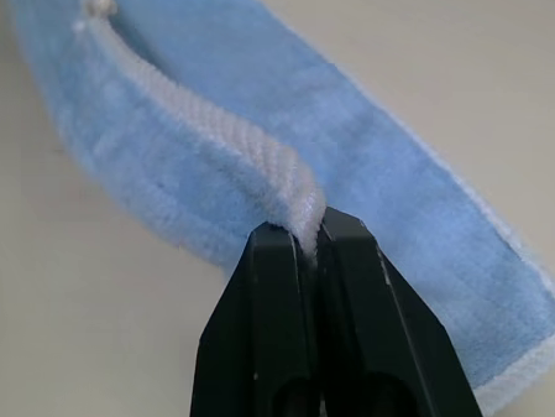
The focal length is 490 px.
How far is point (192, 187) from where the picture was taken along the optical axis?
113 mm

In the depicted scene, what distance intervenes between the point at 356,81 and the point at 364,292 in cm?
25.3

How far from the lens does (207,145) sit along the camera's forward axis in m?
0.10

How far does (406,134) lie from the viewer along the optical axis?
0.26 m

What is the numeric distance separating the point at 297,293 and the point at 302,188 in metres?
0.03

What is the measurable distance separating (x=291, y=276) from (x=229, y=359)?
0.01 m

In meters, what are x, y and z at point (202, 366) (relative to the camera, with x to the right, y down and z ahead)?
(-0.010, 0.020, 0.063)

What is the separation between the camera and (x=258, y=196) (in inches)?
3.73

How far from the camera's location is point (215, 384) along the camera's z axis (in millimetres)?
60

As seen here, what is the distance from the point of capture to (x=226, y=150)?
0.10 meters

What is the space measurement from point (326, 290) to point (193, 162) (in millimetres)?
50

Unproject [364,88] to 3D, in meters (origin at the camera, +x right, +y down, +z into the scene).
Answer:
(0.052, -0.072, 0.296)

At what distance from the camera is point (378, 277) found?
69 mm

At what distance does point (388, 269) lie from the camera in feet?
0.24

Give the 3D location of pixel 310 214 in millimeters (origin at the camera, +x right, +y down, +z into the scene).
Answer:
(6, 1, 85)

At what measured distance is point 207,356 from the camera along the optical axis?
0.06m
